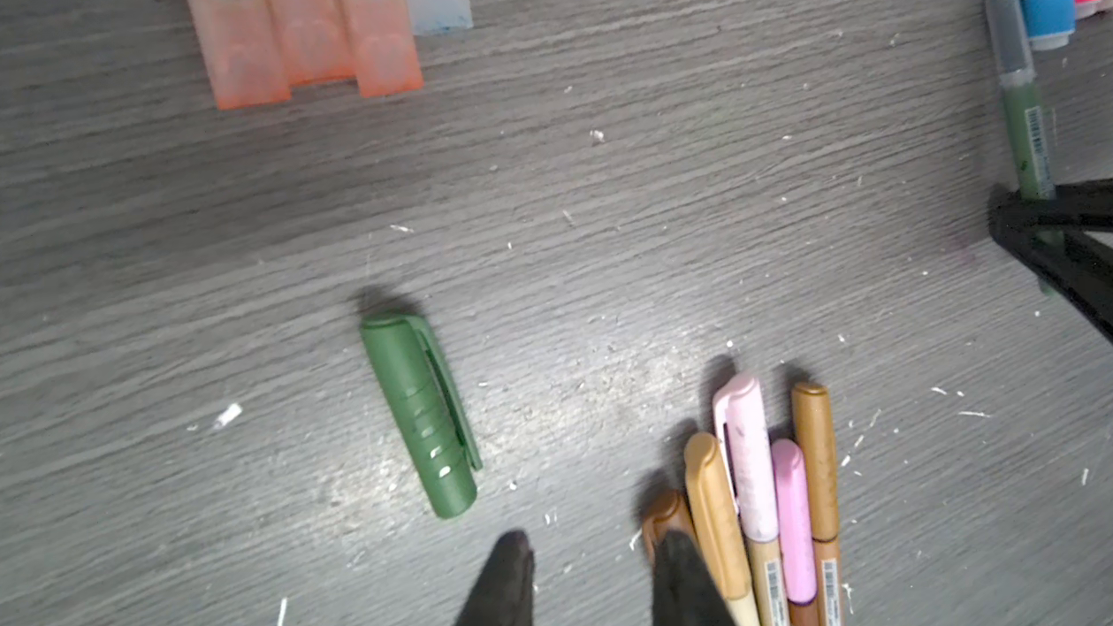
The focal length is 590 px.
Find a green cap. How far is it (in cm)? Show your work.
Pixel: (400, 341)
Edge pixels: (388, 314), (468, 507)
Span in pixels = √((468 - 388)² + (507 - 314)²) = 209 px
Physical span ≈ 5.7 cm
Depth = focal length · physical span / span in pixels = 590 · 5.7 / 209 = 16.1 cm
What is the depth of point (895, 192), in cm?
22.3
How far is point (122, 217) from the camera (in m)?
0.14
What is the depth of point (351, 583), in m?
0.17
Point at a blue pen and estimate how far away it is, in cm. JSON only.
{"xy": [1048, 6], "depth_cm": 22.3}
